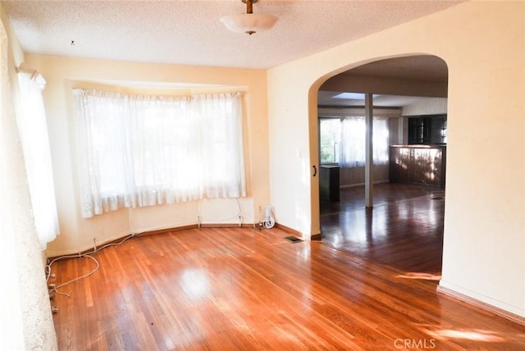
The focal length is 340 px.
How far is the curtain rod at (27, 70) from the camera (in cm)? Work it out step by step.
Edge pixels: (18, 66), (36, 76)
Actual size ≈ 19.5 cm
Apparent size = √((36 − 18)² + (76 − 66)²) = 21 px
Depth = focal length × actual size / apparent size = 340 × 19.5 / 21 = 315.7 cm
